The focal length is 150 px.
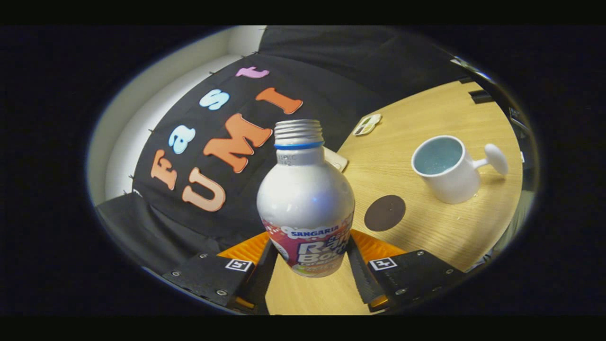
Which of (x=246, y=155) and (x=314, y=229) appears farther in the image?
(x=246, y=155)

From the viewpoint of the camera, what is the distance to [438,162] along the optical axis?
14.5 cm

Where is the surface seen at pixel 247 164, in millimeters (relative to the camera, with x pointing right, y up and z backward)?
(-268, 67, -681)

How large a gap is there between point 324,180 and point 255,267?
7.4 centimetres

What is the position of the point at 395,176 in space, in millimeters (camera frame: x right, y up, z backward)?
(158, 0, -244)

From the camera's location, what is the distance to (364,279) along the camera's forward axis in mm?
65

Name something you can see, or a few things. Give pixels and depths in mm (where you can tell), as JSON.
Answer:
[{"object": "cup", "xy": [445, 168]}, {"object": "coaster", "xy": [384, 213], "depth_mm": 214}, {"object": "desk", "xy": [426, 227], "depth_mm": 135}, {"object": "bottle", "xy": [305, 208], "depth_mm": 80}]

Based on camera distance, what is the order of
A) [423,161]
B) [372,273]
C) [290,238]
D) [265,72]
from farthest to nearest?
[265,72] > [423,161] > [290,238] > [372,273]

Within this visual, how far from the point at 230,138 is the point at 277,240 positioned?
2.288 ft

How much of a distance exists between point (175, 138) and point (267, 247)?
0.894 metres

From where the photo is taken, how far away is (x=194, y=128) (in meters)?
0.615

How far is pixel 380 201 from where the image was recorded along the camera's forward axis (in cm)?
23.6

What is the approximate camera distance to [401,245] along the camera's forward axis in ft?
0.500

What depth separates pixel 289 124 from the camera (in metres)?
0.080

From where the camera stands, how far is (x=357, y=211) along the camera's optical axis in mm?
279

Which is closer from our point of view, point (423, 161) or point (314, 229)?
point (314, 229)

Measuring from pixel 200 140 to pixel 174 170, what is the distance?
0.251 meters

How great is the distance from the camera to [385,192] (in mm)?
242
